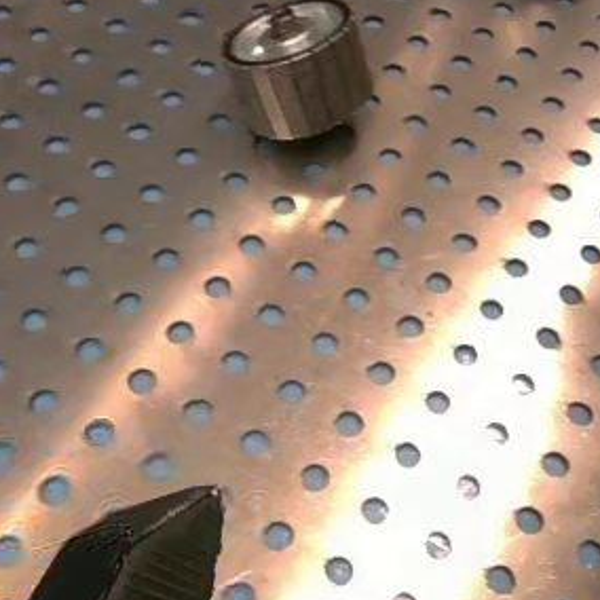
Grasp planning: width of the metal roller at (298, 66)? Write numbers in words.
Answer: four centimetres
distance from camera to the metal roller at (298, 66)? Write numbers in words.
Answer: twenty-five centimetres
